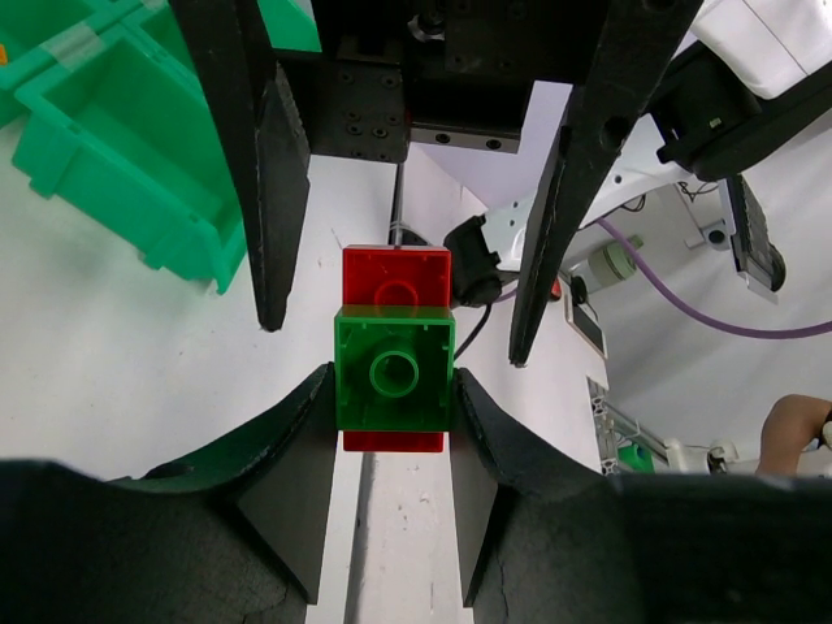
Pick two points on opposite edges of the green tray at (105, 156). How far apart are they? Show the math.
Physical span ≈ 13.2 cm
Edges: (101, 221), (191, 84)
Span in pixels = sqrt((191 - 101)^2 + (221 - 84)^2) = 164 px
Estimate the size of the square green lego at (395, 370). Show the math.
Physical span ≈ 3.3 cm
Edges: (395, 307), (395, 430)
Span in pixels = 430 - 307 = 123 px
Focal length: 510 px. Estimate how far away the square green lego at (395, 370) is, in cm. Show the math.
Distance from the camera = focal length * physical span / span in pixels = 510 * 3.3 / 123 = 13.7 cm
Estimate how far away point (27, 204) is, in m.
0.360
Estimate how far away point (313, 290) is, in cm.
53.7
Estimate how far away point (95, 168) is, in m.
0.348
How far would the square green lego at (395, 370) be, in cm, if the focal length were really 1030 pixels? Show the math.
Distance from the camera = focal length * physical span / span in pixels = 1030 * 3.3 / 123 = 27.6 cm
